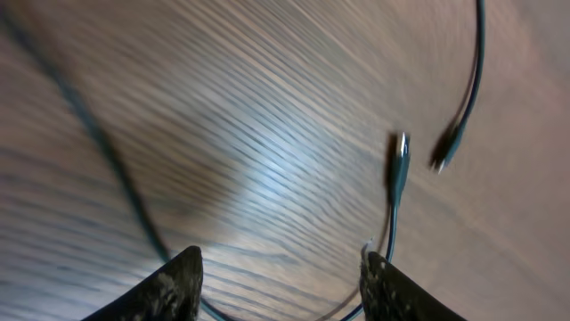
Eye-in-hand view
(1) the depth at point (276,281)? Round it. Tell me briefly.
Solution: Roughly 18 cm.
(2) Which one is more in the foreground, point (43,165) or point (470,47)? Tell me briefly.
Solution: It's point (43,165).
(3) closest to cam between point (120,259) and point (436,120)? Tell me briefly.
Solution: The closer one is point (120,259).
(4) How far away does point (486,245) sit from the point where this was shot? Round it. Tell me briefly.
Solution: Around 27 cm.
